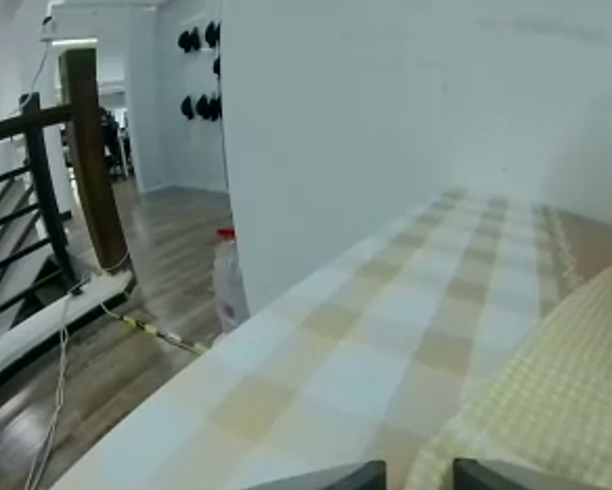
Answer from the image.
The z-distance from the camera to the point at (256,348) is 17.3 cm.
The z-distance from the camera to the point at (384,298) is 20.6 cm.
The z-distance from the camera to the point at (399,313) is 18.9 cm.
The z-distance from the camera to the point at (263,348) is 17.2 cm.
